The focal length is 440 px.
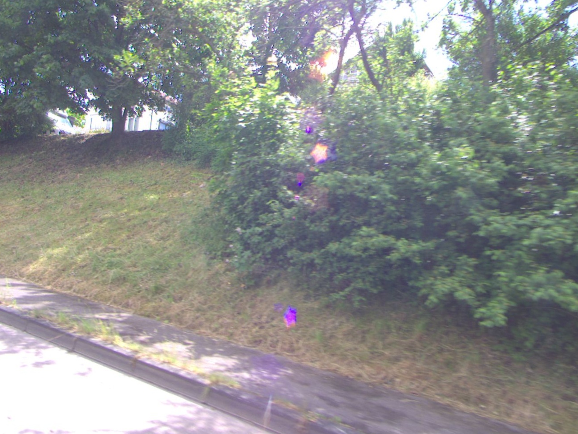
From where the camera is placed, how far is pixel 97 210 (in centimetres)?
1125

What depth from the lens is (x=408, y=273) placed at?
572cm

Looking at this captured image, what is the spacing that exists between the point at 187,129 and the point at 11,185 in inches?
253

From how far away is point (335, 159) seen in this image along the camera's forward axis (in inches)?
229

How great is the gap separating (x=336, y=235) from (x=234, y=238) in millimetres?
1970

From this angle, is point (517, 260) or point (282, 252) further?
point (282, 252)

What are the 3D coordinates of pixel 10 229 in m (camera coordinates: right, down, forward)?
(-6.88, 0.30, 10.82)

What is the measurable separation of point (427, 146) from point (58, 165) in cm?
1627

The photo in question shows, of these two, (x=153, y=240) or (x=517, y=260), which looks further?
(x=153, y=240)

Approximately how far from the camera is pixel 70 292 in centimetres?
758

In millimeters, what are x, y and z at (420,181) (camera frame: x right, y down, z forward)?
(1419, -370, 4766)

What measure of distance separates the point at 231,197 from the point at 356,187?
301 centimetres

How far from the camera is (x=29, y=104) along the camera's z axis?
15.8 m

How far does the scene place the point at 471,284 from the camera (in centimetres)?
465

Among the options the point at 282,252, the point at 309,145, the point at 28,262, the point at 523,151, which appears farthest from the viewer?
the point at 28,262

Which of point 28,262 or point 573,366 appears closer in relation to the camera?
point 573,366

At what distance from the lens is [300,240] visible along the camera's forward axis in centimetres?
717

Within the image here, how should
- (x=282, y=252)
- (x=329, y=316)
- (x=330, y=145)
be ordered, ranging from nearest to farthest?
(x=329, y=316), (x=330, y=145), (x=282, y=252)

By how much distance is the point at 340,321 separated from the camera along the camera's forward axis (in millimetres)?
5648

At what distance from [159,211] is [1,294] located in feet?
14.8

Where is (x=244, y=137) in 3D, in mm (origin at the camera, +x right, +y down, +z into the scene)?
(-791, -1329, 7812)

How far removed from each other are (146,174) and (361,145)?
10.2 m

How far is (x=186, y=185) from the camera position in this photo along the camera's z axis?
12839mm
